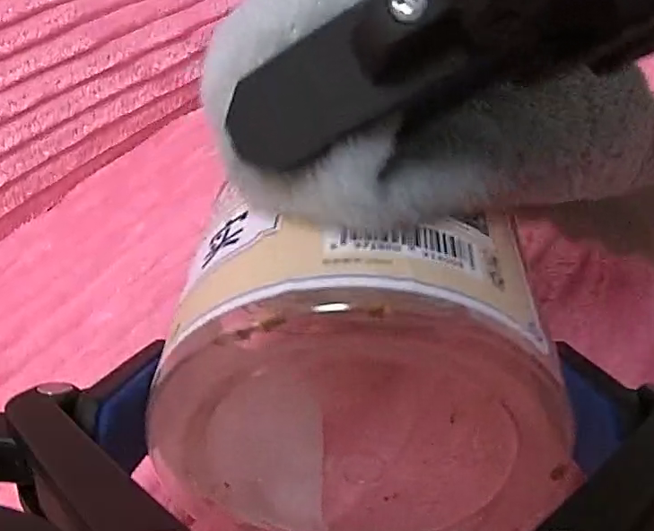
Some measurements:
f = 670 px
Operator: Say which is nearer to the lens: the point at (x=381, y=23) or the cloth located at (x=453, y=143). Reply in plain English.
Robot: The point at (x=381, y=23) is nearer the lens.
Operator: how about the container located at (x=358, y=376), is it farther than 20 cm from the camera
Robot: No.
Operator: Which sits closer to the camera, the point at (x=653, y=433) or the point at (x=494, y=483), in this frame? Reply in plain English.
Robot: The point at (x=653, y=433) is nearer.
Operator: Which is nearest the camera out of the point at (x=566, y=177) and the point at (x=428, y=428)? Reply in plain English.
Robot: The point at (x=428, y=428) is the nearer one.
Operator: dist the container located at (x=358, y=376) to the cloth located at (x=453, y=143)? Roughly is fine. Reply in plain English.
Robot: They're about 5 cm apart.
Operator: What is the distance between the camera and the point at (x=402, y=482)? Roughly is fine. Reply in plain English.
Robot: Somewhere near 11 cm.
